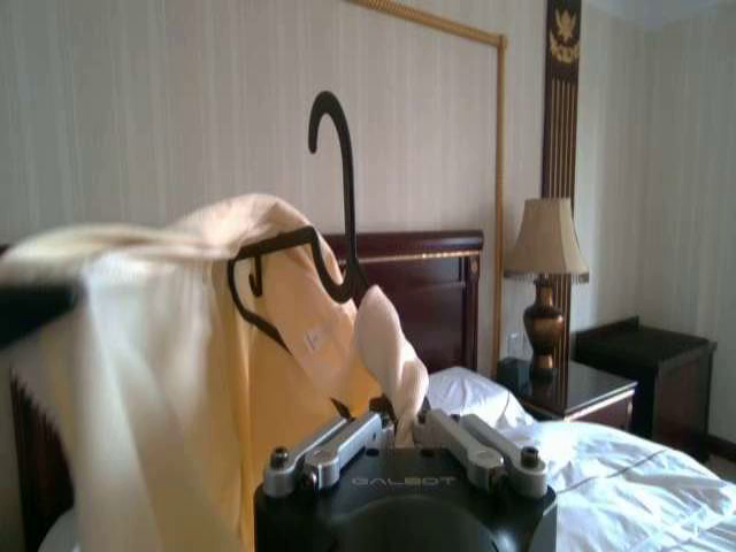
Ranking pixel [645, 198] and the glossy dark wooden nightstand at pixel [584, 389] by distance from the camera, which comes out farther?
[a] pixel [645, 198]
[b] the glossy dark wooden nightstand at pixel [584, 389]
a
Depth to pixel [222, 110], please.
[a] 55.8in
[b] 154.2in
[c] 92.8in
a
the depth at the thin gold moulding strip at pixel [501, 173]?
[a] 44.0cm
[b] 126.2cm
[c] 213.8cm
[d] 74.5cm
c
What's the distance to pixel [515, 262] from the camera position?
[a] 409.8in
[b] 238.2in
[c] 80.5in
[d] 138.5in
c
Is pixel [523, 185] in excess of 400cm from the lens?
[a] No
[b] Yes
a
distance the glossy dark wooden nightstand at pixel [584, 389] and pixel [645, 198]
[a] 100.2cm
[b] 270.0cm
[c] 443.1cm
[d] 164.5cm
d
